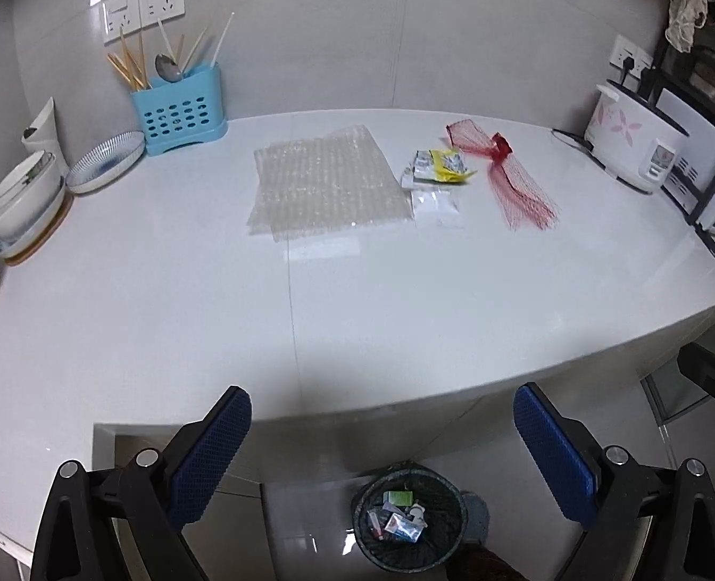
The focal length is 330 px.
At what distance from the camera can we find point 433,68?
20.39 inches

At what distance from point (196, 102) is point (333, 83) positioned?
252mm

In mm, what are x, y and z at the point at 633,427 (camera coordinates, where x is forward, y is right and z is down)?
(960, 1205, 597)

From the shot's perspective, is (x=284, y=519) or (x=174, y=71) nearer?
(x=174, y=71)

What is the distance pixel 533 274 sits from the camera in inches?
13.00

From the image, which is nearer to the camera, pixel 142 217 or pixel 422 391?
pixel 422 391

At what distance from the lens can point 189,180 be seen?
42.0cm

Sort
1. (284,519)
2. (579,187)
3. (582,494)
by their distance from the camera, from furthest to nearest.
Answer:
(284,519) → (579,187) → (582,494)

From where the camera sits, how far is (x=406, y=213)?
1.243ft

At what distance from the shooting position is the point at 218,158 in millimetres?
456

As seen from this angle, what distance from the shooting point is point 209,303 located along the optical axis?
0.292 meters

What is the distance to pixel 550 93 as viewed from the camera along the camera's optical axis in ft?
1.824

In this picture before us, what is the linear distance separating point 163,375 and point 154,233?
0.653 feet

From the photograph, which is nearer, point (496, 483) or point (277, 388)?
point (277, 388)

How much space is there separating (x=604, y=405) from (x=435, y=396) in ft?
4.323

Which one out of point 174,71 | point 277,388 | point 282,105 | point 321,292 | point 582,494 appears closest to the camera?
point 582,494

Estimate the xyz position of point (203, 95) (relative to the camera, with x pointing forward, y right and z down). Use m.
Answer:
(0.428, -0.259, -0.321)

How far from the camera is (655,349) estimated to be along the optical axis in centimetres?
47.6

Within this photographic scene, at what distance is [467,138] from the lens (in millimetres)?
489

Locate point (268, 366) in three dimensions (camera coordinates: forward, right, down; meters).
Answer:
(0.258, -0.074, 0.062)

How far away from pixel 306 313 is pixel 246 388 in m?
0.086

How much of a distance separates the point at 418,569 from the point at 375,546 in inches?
6.21

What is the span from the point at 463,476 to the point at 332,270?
944mm
